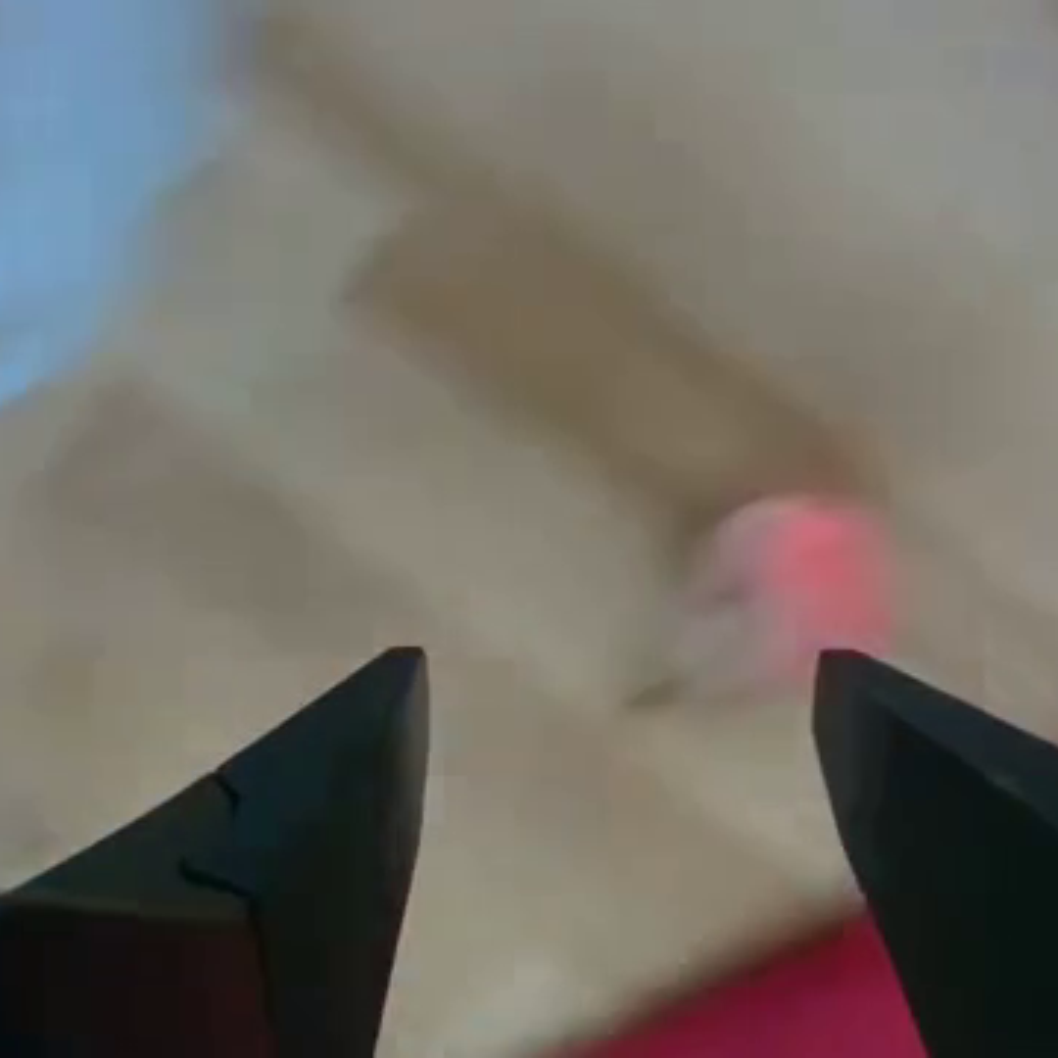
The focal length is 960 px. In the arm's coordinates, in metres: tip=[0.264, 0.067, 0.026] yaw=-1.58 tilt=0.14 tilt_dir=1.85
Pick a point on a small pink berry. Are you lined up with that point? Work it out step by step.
Small pink berry: at (800, 574)
Where the gripper would land: (665, 555)
Gap right in the picture: about 0.020 m
Gap up in the picture: about -0.003 m
Picture right, in the arm's axes = (cos(yaw), sin(yaw)) = (cos(-1.58), sin(-1.58)) = (-0.009, -1.000)
Picture up, in the arm's axes = (-sin(yaw), cos(yaw)) = (1.000, -0.009)
Move = gap right * picture right + gap up * picture up = 0.020 * (-0.009, -1.000) + (-0.003) * (1.000, -0.009) = (-0.003, -0.020) m
New position = tip + move = (0.264, 0.067) + (-0.003, -0.020) = (0.261, 0.047) m
Distance to move = sqrt((-0.003)^2 + (-0.020)^2) = 0.02022 m
Lined up (within 0.02 m)? 0.02022 >= 0.02, so no
